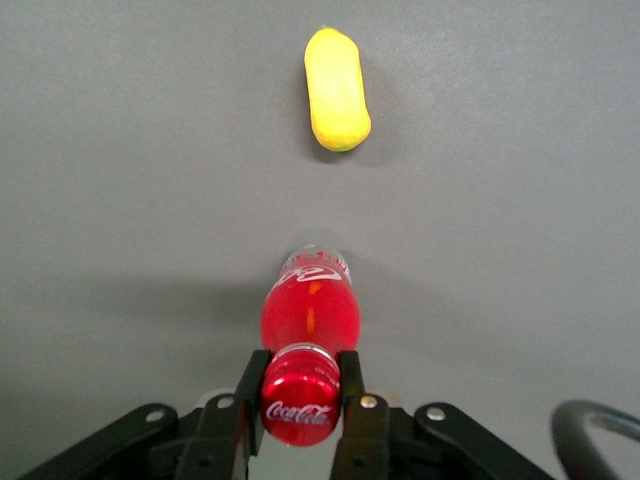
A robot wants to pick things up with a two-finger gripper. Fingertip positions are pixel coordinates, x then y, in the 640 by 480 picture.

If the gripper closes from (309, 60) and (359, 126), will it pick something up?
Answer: No

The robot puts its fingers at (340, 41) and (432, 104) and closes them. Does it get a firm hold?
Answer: No

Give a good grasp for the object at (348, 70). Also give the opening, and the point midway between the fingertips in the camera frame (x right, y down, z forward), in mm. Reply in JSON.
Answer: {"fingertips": [[294, 102], [374, 85]], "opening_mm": 60, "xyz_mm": [7, -109, 285]}

